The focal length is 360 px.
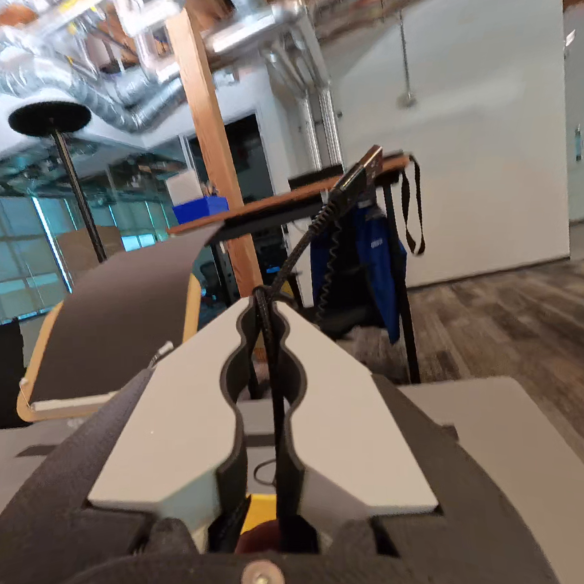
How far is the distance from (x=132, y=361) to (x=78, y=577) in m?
0.53

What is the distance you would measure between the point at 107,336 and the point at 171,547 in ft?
1.96

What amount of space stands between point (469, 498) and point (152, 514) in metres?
0.06

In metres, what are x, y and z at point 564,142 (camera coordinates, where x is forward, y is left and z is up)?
(4.144, -2.713, 1.449)

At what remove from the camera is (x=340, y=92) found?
4456 millimetres

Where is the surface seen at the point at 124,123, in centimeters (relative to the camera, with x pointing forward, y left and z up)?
(364.4, 168.9, 162.6)

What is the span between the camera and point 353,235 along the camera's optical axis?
86.37 inches

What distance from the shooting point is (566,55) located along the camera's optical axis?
559.7 cm

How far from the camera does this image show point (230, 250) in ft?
9.93

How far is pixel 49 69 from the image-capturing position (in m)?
2.89

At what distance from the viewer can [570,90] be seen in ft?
18.59

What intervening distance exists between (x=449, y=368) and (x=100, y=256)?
222.7 cm

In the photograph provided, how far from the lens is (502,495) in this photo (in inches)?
2.58

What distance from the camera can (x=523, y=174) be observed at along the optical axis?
4251 millimetres

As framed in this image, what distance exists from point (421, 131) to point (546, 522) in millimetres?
4596

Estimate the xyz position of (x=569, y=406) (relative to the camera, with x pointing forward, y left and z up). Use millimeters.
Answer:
(1674, -1231, -532)

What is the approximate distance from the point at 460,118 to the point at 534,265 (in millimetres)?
1842

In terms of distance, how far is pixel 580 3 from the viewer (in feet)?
18.60
